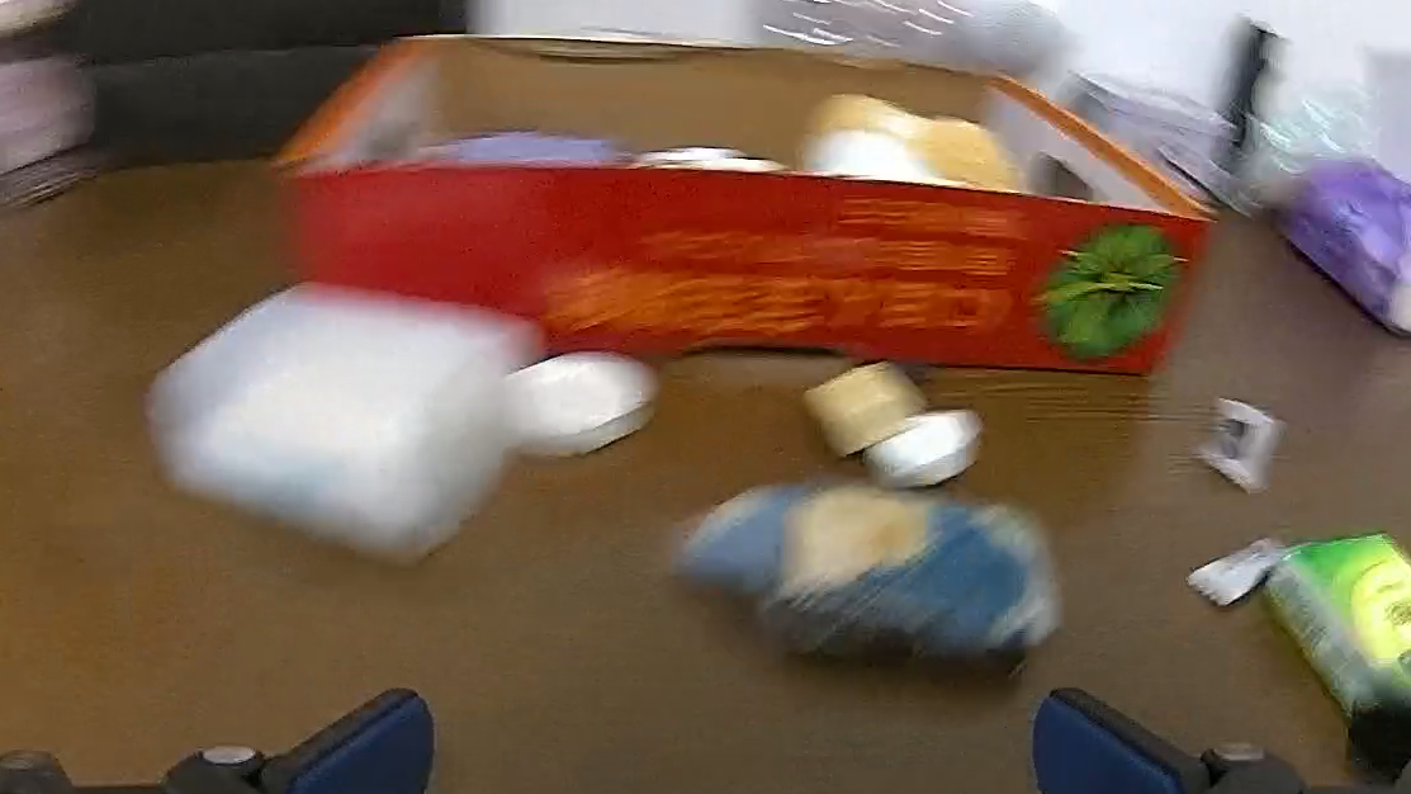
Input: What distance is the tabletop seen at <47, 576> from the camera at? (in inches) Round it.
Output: It's about 8 in away.
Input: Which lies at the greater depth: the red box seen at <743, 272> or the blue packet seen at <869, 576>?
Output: Probably the red box.
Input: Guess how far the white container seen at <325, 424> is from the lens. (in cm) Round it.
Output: Estimated at 22 cm.
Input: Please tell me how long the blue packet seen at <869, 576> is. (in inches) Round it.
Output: Roughly 4 in.
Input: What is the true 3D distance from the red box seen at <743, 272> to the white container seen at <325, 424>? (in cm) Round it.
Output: Close to 15 cm.
